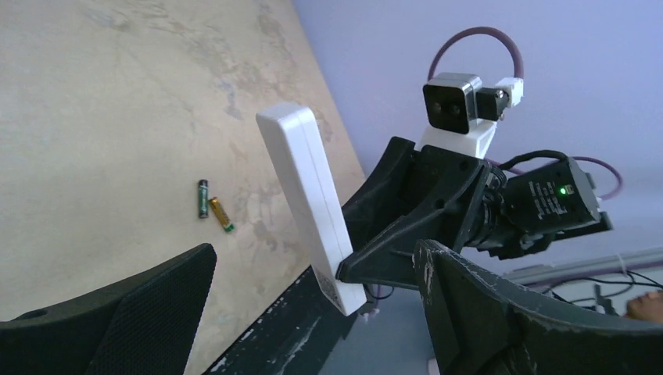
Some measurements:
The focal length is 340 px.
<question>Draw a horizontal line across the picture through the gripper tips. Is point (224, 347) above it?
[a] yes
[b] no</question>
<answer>b</answer>
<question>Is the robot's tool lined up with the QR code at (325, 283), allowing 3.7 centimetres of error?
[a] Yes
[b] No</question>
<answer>b</answer>
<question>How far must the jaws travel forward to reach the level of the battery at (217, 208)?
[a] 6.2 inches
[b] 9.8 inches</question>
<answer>a</answer>
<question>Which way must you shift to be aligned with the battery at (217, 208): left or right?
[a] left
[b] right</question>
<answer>a</answer>
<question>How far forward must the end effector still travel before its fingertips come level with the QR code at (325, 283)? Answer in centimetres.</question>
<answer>2.4 centimetres</answer>
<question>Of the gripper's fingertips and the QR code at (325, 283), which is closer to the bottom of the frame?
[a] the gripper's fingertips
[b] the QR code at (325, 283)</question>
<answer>b</answer>
